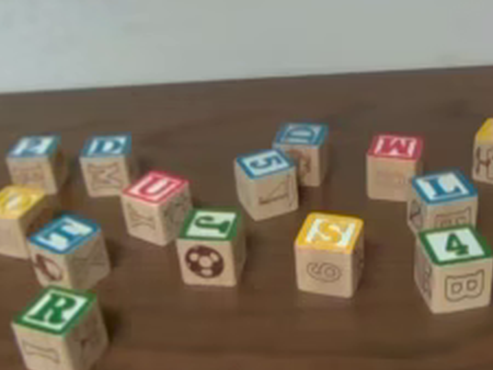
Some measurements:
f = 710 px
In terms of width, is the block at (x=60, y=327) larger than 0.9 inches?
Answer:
yes
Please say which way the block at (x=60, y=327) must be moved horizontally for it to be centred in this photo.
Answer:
right
